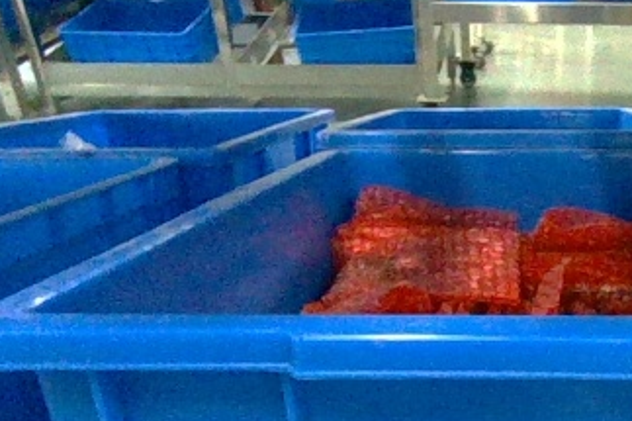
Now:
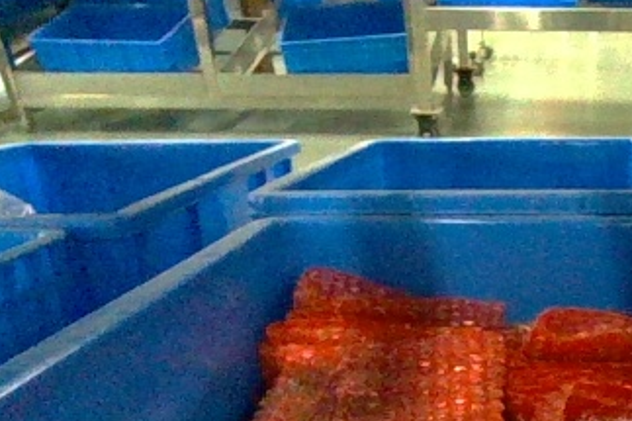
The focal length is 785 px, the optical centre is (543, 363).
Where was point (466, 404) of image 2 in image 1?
[492, 269]
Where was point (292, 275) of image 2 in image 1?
[353, 191]
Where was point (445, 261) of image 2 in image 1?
[470, 182]
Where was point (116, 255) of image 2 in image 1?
[211, 180]
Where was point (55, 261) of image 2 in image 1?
[169, 180]
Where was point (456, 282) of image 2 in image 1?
[480, 198]
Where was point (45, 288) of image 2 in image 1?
[165, 199]
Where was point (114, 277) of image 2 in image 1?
[209, 198]
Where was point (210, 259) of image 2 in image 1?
[303, 167]
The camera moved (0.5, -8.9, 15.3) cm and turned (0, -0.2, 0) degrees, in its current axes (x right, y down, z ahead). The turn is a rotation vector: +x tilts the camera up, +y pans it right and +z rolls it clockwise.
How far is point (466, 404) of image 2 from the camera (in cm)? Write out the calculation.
In image 1: (492, 269)
Lens distortion: small
Without the rotation = (492, 269) rotated by (0, 0.2, 0) degrees = (495, 269)
Disparity in y = 269 - 404 = -135 px
Pixels from centre = 269 - 363 = -94 px
Depth = (focal length * move down - pixels from centre * move ahead) / disparity = (785 * (-8.9) - (-94) * 15.3) / (-135) = (-6986.5 - (-1438.2)) / (-135) = -5548.3 / (-135) = 41.1 cm
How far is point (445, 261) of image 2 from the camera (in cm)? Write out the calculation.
In image 1: (470, 182)
Lens distortion: small
Without the rotation = (470, 182) rotated by (0, 0.2, 0) degrees = (473, 182)
Disparity in y = 182 - 261 = -79 px
Pixels from centre = 182 - 363 = -181 px
Depth = (focal length * move down - pixels from centre * move ahead) / disparity = (785 * (-8.9) - (-181) * 15.3) / (-79) = (-6986.5 - (-2769.3)) / (-79) = -4217.2 / (-79) = 53.4 cm
